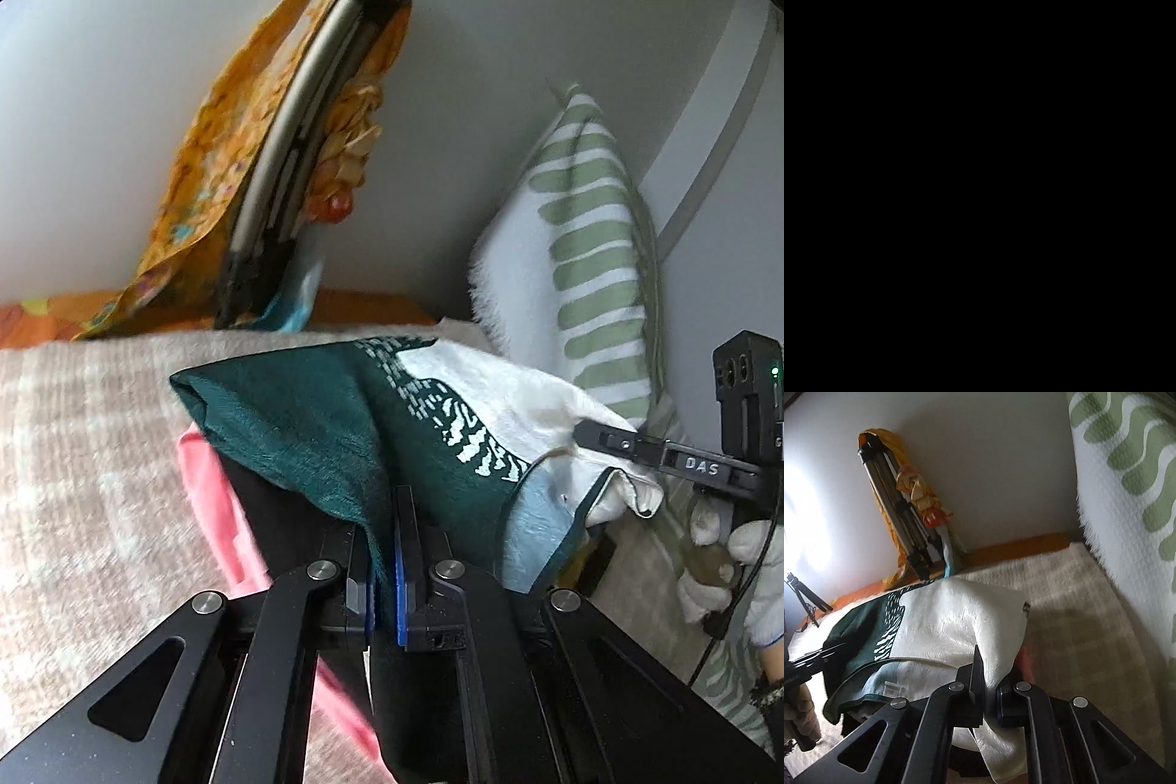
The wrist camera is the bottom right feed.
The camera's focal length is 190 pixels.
Is the spot at pixel (949, 537) nearer the camera than the spot at pixel (866, 589), or is it the reverse?

The spot at pixel (949, 537)

At what distance from the camera does the spot at pixel (1141, 591) appear, in inches?

6.6 inches

Check whether the distance from the camera to the spot at pixel (1122, 504) is below 4 inches. Write 1 for yes and 0 for no.

0

